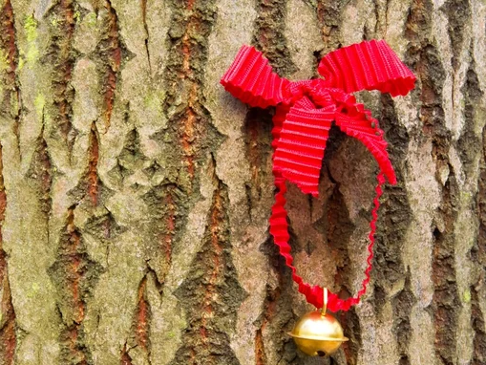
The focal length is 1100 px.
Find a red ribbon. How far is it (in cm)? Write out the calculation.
Location: (315, 124)
Endpoints: (311, 304), (323, 57)
Apparent size = sqrt((323 - 311)^2 + (304 - 57)^2) = 247 px
Physical size ≈ 10.6 cm
Distance from the camera = focal length * physical size / apparent size = 1100 * 10.6 / 247 = 47.2 cm
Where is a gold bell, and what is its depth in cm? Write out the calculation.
Location: (318, 332)
Endpoints: (307, 354), (326, 289)
Apparent size = sqrt((326 - 307)^2 + (354 - 289)^2) = 68 px
Physical size ≈ 2.9 cm
Distance from the camera = focal length * physical size / apparent size = 1100 * 2.9 / 68 = 46.9 cm
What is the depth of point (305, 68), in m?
0.485
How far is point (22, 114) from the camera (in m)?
0.494
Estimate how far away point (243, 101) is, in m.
0.478
